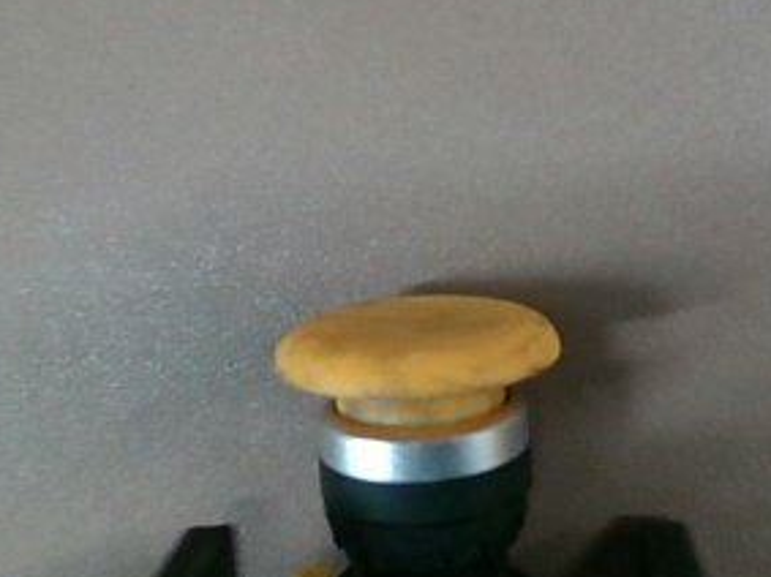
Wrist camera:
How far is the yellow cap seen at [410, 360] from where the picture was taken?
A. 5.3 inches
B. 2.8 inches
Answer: A
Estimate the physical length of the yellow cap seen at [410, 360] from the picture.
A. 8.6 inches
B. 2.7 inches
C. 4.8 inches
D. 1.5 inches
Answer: D
